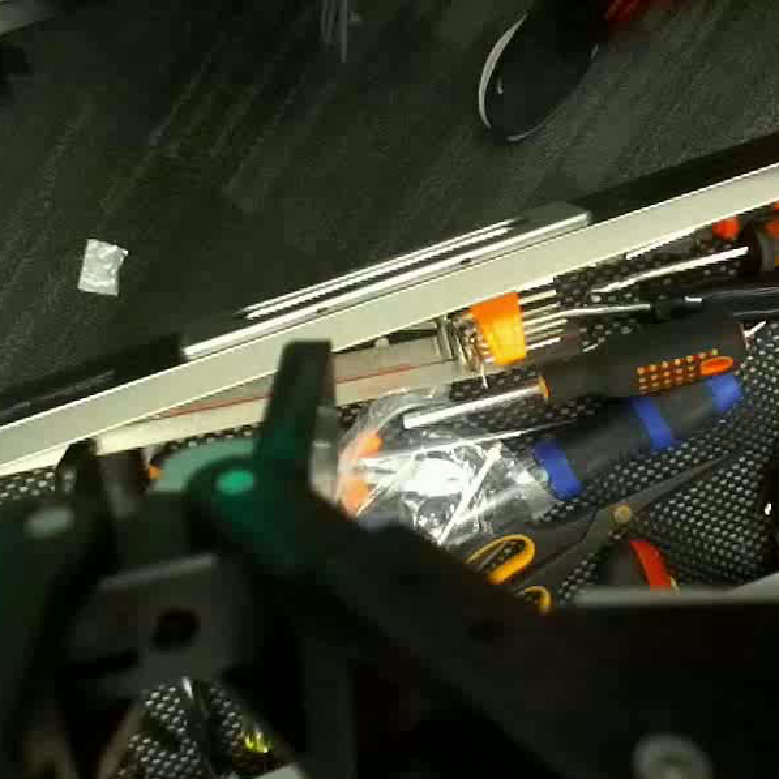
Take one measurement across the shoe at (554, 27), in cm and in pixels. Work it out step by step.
Actual size ≈ 9.6 cm
Opposite edges: (528, 12), (595, 52)
Size in the image = √((595 − 528)² + (52 − 12)²) = 78 px
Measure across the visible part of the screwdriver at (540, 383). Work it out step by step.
Actual size ≈ 17.2 cm
Opposite edges: (407, 414), (744, 337)
Size in the image = √((744 − 407)² + (414 − 337)²) = 346 px
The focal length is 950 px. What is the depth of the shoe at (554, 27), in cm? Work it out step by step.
Depth = focal length × actual size ÷ size in the image = 950 × 9.6 ÷ 78 = 116.9 cm
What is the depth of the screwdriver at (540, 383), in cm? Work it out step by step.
Depth = focal length × actual size ÷ size in the image = 950 × 17.2 ÷ 346 = 47.2 cm
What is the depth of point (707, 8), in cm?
122.3
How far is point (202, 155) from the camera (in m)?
1.151
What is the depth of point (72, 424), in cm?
39.8
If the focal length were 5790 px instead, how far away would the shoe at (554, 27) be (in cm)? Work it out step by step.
Depth = focal length × actual size ÷ size in the image = 5790 × 9.6 ÷ 78 = 712.6 cm
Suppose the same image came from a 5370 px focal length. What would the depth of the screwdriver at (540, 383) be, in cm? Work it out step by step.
Depth = focal length × actual size ÷ size in the image = 5370 × 17.2 ÷ 346 = 266.9 cm
